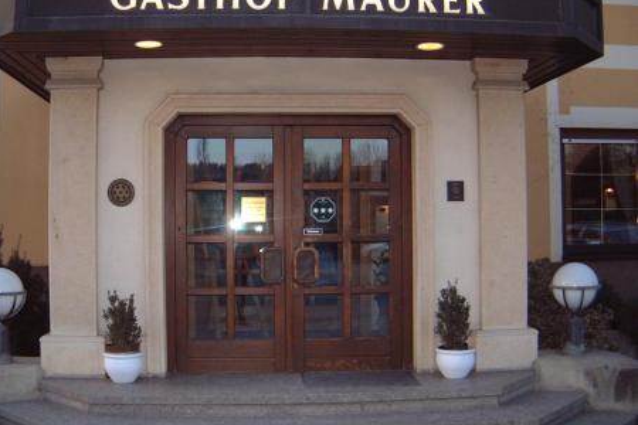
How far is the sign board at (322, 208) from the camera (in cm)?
673.4
